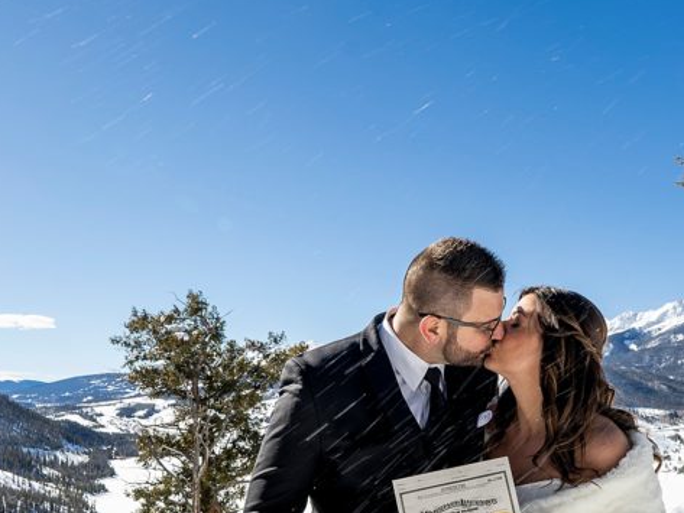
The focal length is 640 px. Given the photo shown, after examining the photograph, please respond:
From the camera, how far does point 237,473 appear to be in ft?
53.3

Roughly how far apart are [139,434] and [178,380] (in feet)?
5.75

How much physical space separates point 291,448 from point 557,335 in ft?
3.53

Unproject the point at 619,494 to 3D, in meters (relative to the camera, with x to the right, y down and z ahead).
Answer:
(0.99, 0.85, 2.15)

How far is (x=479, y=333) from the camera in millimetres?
2230

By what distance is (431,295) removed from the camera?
2.20 metres

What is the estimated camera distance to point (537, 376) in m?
2.39

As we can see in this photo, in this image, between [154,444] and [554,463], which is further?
[154,444]

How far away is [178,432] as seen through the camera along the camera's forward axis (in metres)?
16.2

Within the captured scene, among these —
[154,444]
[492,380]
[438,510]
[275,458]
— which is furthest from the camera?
[154,444]

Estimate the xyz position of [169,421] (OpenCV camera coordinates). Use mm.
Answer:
(-4297, 4243, 16222)

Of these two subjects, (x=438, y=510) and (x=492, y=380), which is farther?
(x=492, y=380)

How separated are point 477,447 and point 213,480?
15100 mm

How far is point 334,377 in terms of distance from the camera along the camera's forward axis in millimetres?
2155

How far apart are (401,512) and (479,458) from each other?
26.3 inches

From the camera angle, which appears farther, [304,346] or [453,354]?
[304,346]

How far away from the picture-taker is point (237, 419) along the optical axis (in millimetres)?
16235

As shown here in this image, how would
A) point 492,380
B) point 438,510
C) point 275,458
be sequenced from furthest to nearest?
1. point 492,380
2. point 275,458
3. point 438,510

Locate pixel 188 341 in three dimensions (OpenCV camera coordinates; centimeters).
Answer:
(-373, 219, 1602)

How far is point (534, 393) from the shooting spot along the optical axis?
2413mm

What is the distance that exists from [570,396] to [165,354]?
47.9ft

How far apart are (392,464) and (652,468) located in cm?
103

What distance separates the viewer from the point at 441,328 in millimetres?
2206
